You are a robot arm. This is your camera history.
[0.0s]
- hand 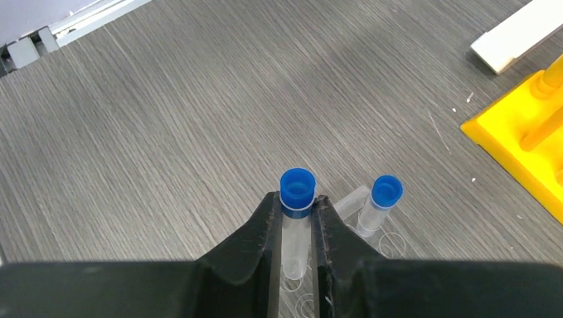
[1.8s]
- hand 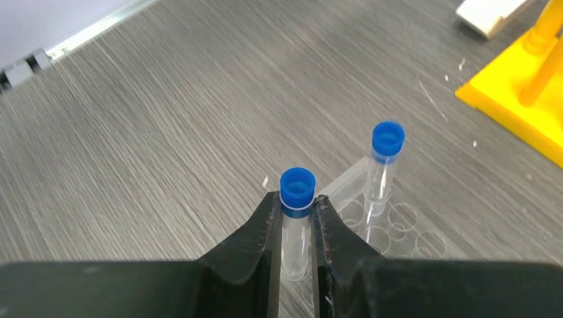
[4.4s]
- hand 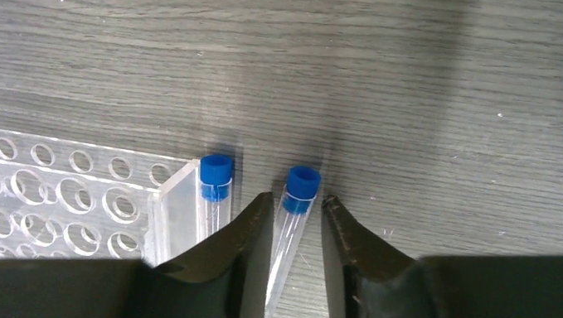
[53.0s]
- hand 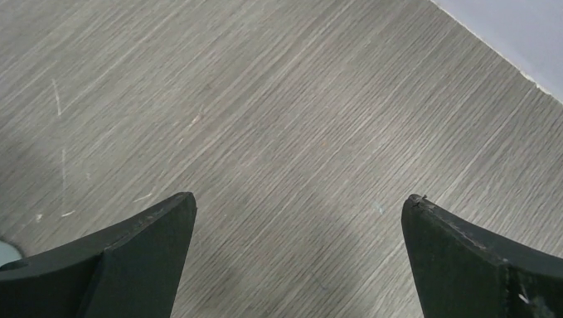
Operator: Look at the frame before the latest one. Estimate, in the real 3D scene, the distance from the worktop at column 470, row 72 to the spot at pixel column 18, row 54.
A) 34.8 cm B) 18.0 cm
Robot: B)
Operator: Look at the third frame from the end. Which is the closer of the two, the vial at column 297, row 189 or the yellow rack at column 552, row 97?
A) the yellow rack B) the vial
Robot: B)
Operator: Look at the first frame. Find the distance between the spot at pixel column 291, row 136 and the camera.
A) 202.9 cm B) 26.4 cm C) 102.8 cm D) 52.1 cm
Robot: B)
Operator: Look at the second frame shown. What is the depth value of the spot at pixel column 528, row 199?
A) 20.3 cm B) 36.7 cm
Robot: A)
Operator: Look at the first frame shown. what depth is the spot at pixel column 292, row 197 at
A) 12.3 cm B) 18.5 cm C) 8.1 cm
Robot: A)
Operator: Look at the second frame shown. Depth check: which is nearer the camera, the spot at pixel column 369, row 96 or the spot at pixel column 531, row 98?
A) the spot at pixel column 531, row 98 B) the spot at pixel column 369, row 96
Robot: A)
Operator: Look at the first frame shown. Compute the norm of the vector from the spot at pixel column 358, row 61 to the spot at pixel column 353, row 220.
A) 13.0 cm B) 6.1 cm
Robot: A)
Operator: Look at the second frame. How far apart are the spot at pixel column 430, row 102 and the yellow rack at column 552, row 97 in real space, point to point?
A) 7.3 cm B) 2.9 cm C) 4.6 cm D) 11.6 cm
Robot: A)
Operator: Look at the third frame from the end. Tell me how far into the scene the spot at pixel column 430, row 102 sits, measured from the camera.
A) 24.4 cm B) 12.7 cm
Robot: A)
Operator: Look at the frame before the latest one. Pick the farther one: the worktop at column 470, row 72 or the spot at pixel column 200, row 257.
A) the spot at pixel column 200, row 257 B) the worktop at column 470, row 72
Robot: B)
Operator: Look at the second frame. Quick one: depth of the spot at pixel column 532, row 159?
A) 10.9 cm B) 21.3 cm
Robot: B)
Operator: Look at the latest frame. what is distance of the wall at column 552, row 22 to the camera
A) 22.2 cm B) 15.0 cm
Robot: A)
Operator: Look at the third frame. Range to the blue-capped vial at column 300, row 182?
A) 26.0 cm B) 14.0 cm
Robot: B)
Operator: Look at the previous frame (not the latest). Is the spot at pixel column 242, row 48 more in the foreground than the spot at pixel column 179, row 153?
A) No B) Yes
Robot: B)
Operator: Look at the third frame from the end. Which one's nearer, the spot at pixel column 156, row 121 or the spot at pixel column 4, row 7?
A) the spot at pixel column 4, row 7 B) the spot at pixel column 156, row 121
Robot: B)
